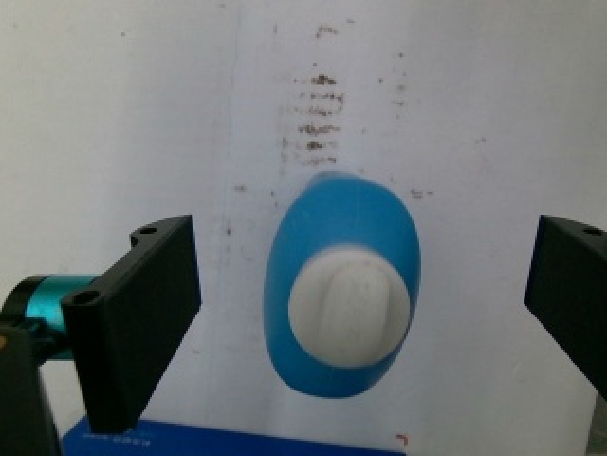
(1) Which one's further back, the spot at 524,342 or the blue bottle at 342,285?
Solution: The spot at 524,342.
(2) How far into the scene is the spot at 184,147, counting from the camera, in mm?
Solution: About 294 millimeters.
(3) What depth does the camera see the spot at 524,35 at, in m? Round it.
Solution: About 0.27 meters.
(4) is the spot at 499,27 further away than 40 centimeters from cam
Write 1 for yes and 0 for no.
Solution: 0
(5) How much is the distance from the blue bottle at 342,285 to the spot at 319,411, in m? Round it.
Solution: About 0.25 meters.
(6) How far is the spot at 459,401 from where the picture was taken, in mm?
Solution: About 309 millimeters.
